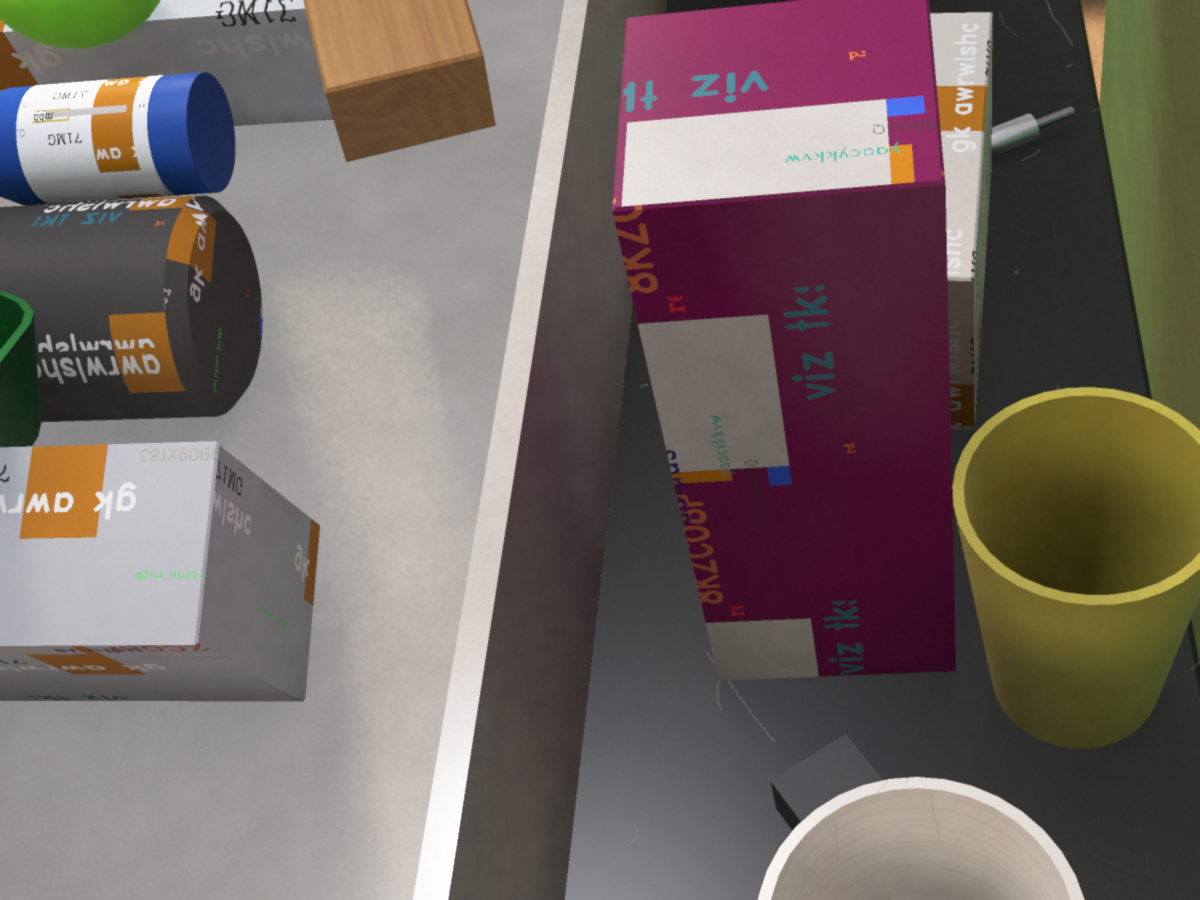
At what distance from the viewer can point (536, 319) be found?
20.71 inches

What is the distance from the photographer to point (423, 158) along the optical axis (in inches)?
29.78

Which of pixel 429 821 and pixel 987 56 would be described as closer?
pixel 429 821

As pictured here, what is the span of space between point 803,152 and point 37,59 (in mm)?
464

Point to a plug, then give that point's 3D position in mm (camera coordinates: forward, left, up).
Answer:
(1024, 130), at (697, -167, 126)

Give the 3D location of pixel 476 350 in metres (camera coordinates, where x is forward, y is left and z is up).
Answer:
(0.683, 0.048, 0.038)

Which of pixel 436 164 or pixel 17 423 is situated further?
pixel 436 164

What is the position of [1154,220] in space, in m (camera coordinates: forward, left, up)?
(1.507, -0.472, 0.195)

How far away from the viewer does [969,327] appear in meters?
0.581

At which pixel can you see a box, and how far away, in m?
[798, 324], 0.439 m

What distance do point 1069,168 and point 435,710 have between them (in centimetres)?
32.7

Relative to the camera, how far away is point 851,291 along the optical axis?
0.428 metres

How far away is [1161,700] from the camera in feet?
1.798

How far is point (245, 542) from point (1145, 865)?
287 mm

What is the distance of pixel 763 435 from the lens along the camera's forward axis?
0.475m

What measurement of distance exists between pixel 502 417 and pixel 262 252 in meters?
0.268

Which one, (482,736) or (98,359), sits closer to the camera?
(482,736)

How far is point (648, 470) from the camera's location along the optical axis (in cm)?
63.7

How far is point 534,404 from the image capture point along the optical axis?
51.8 centimetres
